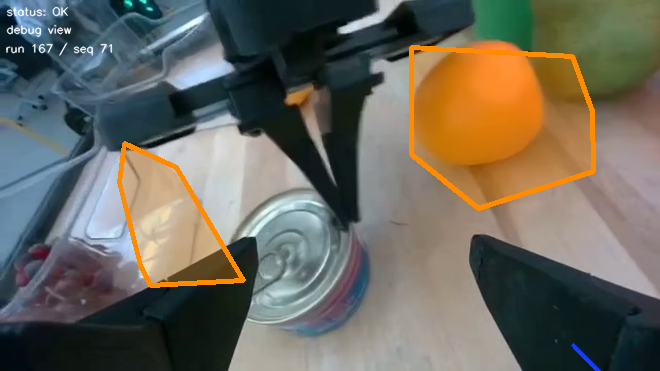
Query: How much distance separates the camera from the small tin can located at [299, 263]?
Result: 18.1 centimeters.
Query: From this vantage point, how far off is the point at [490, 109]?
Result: 17.7 centimeters.
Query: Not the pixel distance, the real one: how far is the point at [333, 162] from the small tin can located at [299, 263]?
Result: 5.8 centimeters.
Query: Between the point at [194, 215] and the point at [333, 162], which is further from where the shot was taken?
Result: The point at [194, 215].
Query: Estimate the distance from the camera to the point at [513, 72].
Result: 17.5 centimeters.
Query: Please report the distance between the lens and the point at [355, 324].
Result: 19.6 centimeters.
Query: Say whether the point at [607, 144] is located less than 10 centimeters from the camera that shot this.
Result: No.
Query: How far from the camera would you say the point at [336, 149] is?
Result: 17.0 centimeters.
